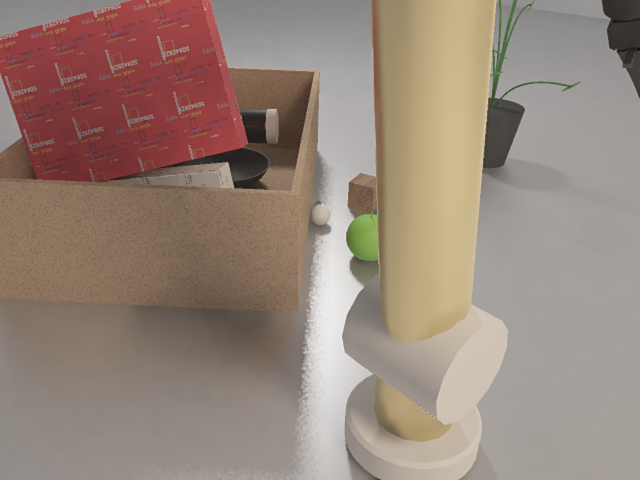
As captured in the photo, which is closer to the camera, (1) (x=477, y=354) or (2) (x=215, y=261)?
(1) (x=477, y=354)

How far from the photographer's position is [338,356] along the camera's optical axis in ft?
2.371

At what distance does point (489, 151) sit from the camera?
4.038 ft

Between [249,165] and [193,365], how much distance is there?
552 mm

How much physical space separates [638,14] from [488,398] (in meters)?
0.421

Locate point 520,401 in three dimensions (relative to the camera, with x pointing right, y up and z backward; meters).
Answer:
(0.220, -0.177, -0.666)

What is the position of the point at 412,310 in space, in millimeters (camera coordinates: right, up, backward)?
(74, -57, -489)

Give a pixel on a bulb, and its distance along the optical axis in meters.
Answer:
(320, 213), 0.992 meters

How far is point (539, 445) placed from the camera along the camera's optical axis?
0.613 m

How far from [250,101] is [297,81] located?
108 millimetres

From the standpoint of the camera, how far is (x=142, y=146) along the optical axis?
0.828 metres

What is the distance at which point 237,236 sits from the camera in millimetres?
744

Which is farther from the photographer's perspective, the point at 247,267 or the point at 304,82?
the point at 304,82

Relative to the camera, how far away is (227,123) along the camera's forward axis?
81.4cm

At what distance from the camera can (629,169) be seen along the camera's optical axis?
50.14 inches

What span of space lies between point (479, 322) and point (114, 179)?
57.5cm

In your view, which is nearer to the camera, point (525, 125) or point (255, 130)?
point (255, 130)

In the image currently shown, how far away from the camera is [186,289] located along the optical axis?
785 millimetres
